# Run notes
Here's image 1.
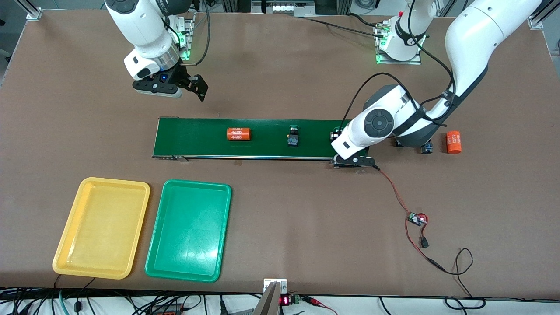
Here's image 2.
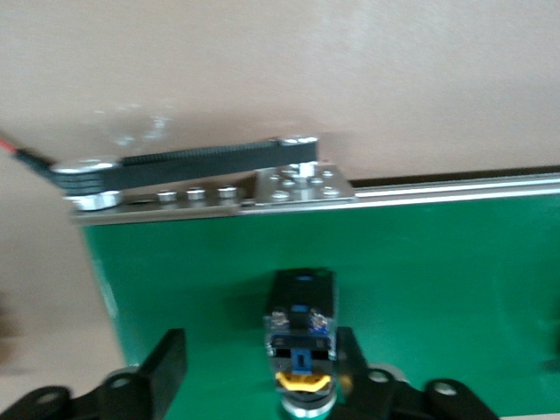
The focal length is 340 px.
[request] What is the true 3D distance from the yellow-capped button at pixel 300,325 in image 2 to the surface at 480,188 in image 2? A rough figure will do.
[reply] 11 cm
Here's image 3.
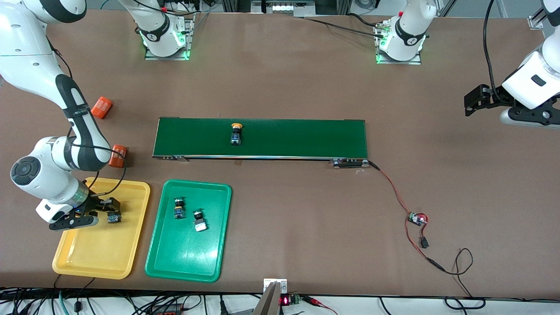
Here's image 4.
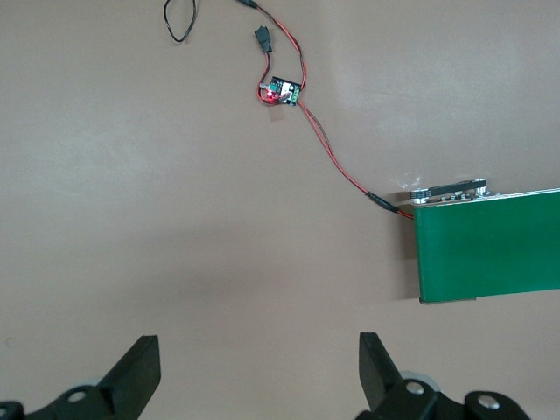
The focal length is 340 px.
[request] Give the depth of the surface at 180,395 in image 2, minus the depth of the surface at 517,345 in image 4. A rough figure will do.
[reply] -39 cm
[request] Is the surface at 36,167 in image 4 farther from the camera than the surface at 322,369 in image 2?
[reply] Yes
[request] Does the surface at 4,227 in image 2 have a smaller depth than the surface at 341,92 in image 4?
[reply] Yes
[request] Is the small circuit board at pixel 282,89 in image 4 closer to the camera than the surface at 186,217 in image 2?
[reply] No
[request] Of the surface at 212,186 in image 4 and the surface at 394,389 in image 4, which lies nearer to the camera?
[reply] The surface at 394,389 in image 4
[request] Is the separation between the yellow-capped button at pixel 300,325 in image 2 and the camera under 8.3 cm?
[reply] No
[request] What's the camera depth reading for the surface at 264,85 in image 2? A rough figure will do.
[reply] 20 cm
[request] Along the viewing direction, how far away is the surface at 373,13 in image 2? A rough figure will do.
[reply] 19 cm
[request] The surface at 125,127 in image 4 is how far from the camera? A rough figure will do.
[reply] 58 cm
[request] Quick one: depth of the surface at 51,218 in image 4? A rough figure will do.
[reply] 62 cm
